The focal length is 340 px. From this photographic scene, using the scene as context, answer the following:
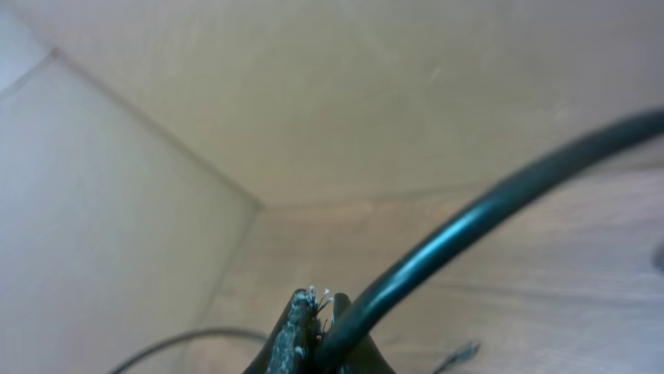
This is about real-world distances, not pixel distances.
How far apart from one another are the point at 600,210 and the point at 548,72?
18.4 centimetres

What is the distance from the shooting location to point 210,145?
0.824 m

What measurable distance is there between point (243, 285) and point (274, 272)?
0.429ft

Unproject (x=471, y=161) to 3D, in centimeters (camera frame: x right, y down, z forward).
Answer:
(21.0, -3.5, 49.6)

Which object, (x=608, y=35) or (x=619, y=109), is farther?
(x=619, y=109)

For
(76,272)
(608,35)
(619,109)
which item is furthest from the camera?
(76,272)

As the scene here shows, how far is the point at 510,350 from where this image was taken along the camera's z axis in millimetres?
379

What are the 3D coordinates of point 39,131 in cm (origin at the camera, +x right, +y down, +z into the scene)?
(-67.1, -12.4, 77.3)

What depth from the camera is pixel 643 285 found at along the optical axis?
0.332 metres

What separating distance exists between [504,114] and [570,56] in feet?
0.313

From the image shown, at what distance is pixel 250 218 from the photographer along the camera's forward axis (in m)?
1.071

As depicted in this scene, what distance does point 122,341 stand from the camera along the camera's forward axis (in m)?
0.818

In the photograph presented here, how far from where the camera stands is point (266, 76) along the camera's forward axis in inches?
20.49

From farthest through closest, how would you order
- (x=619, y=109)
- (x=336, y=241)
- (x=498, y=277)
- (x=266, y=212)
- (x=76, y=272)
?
(x=266, y=212) > (x=76, y=272) > (x=336, y=241) > (x=498, y=277) > (x=619, y=109)

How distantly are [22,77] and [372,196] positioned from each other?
84.0cm

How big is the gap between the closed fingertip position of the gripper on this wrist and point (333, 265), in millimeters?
604

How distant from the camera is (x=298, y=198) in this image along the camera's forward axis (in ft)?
2.878

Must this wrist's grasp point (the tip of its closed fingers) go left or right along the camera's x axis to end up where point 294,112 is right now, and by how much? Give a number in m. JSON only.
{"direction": "left", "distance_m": 0.059}

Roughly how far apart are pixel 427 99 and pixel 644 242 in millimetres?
278

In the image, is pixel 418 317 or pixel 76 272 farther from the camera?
pixel 76 272

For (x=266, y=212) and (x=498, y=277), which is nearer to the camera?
(x=498, y=277)

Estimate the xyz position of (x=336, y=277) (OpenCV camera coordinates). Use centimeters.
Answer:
(1.5, 18.1, 65.6)

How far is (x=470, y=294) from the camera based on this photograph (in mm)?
450

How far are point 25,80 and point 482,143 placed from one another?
98.2 centimetres

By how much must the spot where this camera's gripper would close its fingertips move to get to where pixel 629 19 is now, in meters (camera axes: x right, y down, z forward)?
(0.249, -0.172, 0.182)

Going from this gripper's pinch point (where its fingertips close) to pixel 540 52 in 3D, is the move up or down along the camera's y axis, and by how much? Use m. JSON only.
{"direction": "up", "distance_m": 0.165}

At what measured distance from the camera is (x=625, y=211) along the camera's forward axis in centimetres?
37.8
